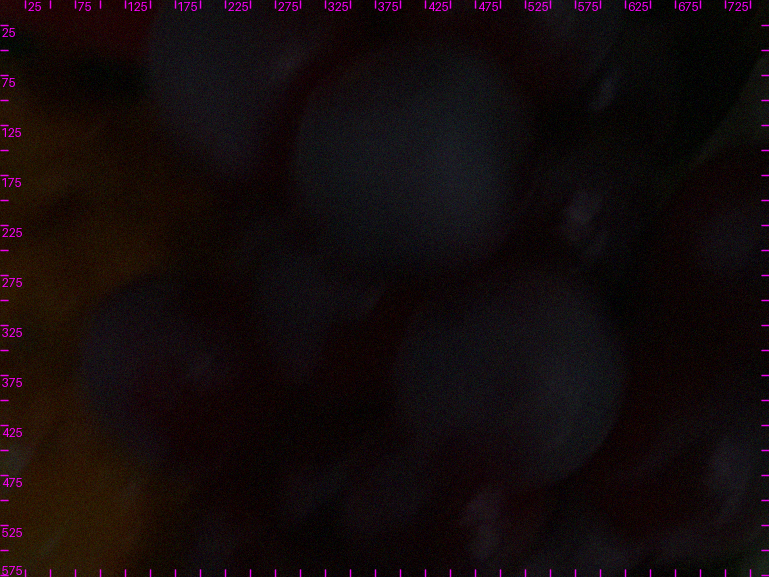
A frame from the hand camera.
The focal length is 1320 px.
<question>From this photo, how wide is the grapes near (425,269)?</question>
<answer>approx. 1.9 centimetres</answer>
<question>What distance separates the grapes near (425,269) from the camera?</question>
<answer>approx. 10.9 centimetres</answer>
